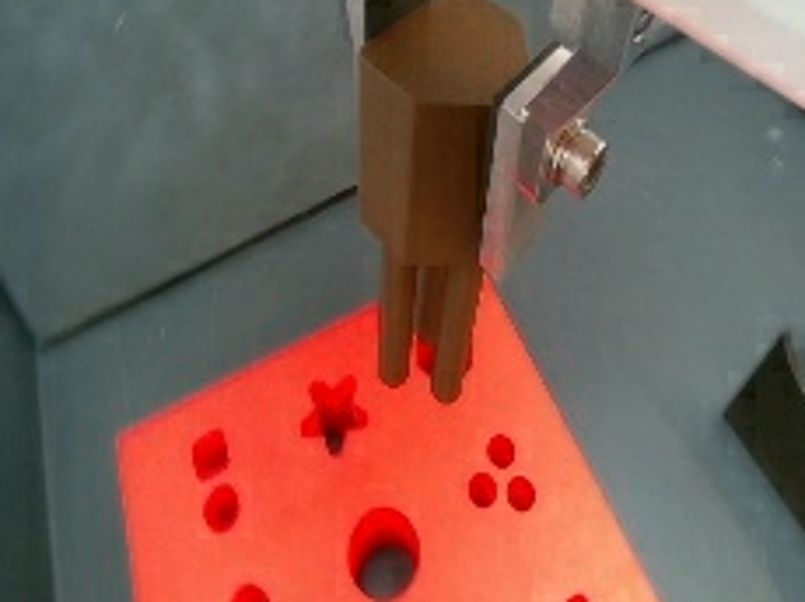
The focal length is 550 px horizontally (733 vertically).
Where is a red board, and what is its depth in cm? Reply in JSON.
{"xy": [264, 498], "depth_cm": 28.6}
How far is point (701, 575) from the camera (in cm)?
31.3
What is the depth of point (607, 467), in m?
0.34
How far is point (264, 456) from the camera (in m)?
0.30
